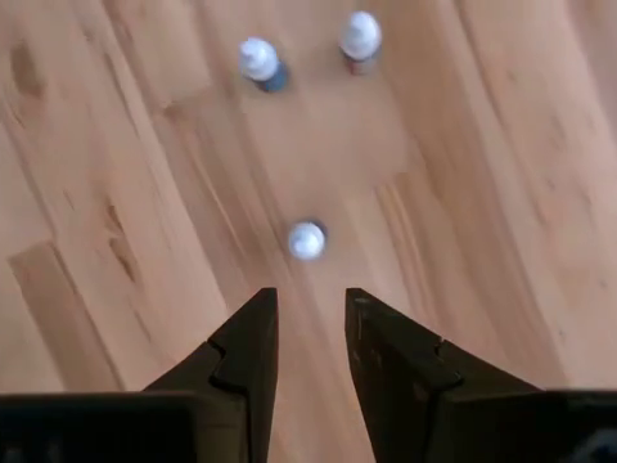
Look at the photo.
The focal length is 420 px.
Where do I need to move, side to side and up and down, to be pointing at the white cap at pixel (361, 39) (inches)? A rough figure will do. Don't use digits.
=> One inch to the right / three inches up.
How far ahead of the fingertips is the white cap at pixel (361, 39), measured along the gripper's pointing direction (inches)? A rough figure will do. Don't use digits.
=> Four inches.
